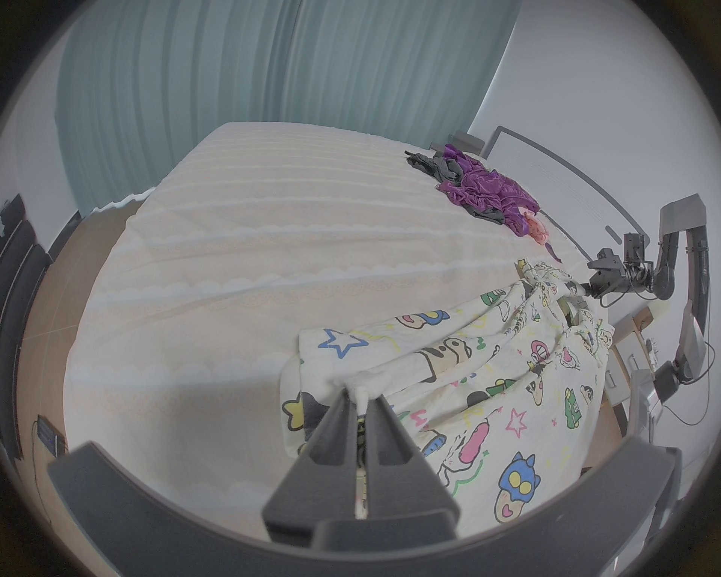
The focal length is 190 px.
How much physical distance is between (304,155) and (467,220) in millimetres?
416

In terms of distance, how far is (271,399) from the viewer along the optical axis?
0.11 m

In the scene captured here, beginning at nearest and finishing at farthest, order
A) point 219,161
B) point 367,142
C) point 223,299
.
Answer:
1. point 223,299
2. point 219,161
3. point 367,142

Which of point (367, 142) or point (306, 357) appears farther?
point (367, 142)

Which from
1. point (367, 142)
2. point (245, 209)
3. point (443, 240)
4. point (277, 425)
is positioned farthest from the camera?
point (367, 142)

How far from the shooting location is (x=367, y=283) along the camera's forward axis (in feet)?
0.63

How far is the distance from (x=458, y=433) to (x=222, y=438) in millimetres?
140

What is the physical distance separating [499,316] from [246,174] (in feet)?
1.44

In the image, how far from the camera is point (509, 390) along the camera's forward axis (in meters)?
0.12

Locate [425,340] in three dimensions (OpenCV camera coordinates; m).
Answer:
(0.051, 0.040, 0.144)

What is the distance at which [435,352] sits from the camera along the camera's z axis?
12.5 centimetres

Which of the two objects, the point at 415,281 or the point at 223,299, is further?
the point at 415,281

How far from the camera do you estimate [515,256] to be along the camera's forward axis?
0.34 meters

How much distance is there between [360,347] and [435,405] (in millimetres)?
62

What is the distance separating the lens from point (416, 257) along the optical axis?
238 millimetres

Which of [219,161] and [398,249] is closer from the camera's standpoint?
[398,249]

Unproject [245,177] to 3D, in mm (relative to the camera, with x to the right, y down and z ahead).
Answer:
(-200, -195, 285)

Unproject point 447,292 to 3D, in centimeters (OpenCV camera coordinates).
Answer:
(10.1, 0.4, 21.1)

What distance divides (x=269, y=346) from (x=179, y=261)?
5.34 inches

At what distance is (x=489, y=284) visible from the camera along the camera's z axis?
9.59 inches

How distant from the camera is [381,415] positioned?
0.07 meters

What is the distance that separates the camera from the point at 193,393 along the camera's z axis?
0.305ft

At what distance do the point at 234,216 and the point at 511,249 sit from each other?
20.70 inches
